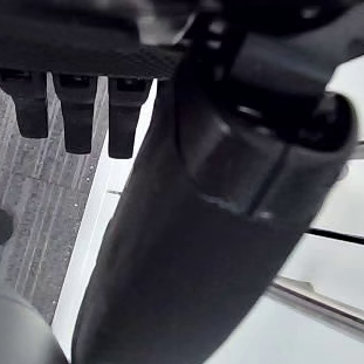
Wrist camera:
front-most of point [183, 244], point [330, 204] = Point [183, 244]
foreground pick, point [271, 178] vs point [37, 221] = Point [271, 178]
deeper object, point [62, 179] vs point [177, 225] = Point [62, 179]
estimated depth of point [311, 16] = 5.2 cm
direct distance point [37, 221]–point [330, 204] = 54.5 cm
